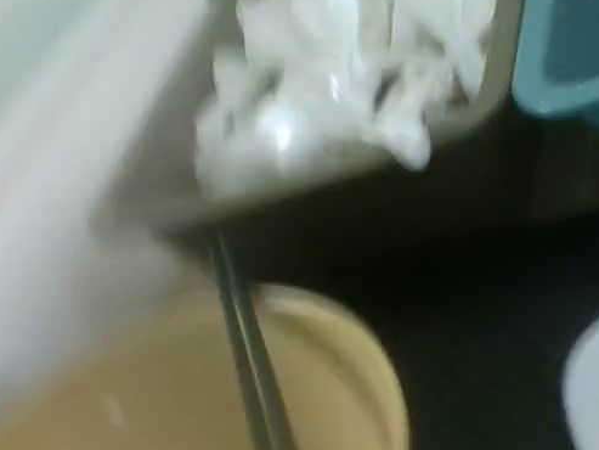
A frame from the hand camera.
**Given the spot at column 516, row 178 and the spot at column 227, row 318, return the one closer to the camera.**
spot at column 227, row 318

**How far are the spot at column 516, row 178 and the spot at column 431, row 229 from each other, in centimetres? Leave out the unit.**
4.6

**How far is the spot at column 385, row 287 from where the picture was taken, in centimetres? Leave out the unit.**
52.2

**Please determine how far apart the spot at column 389, row 190 and the spot at column 549, row 251 are. Answer in centimetres. Leave out the unit.**
7.6

**Estimate the distance from the camera to the spot at column 563, row 263. Answer in centimetres. Leave out the unit.**
47.0

**Compute the depth of the spot at column 389, row 190 in camera coordinates. Answer in centimetres. Leave out the unit.**
48.2

**So how far away from us is the spot at column 549, row 251 in this picture, in centimetres? Leave out the unit.**
47.6

**distance camera the spot at column 431, row 229
Answer in centimetres. Leave out the unit.**
51.0

